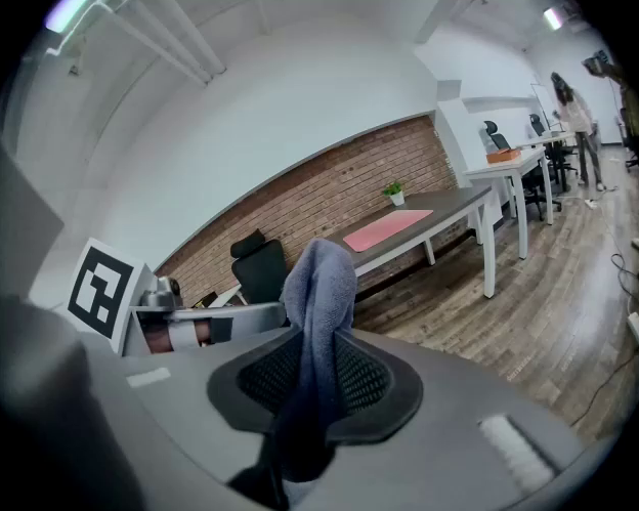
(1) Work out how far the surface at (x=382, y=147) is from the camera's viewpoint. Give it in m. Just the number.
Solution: 1.161
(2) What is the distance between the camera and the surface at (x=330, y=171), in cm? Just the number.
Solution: 122.8
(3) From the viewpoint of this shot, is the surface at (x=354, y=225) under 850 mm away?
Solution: No
